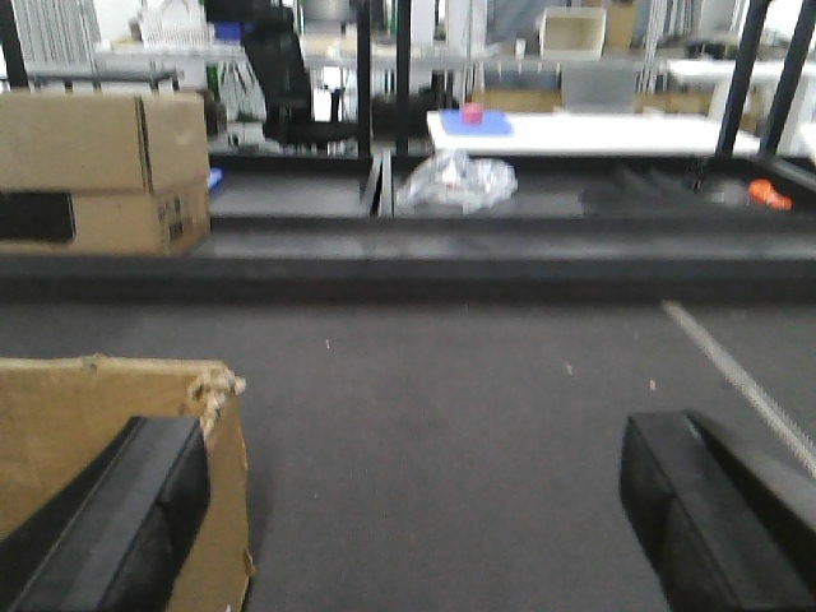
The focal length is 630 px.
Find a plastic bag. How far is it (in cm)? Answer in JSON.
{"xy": [451, 179], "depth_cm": 164.4}
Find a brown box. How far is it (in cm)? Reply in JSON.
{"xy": [123, 160], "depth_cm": 85.6}
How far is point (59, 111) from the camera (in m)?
0.83
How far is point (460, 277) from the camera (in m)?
0.92
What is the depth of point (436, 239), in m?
1.15
